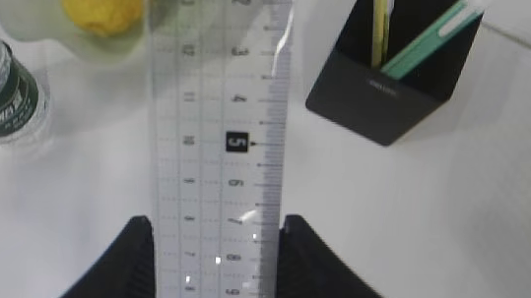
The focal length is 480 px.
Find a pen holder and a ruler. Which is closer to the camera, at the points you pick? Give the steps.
Pen holder: pixel (376, 105), depth ≈ 33.0 cm
Ruler: pixel (221, 34), depth ≈ 10.5 cm
Comparison: 10.5 < 33.0
Answer: ruler
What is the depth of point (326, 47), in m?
0.412
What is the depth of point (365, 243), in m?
0.364
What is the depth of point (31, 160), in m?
0.385
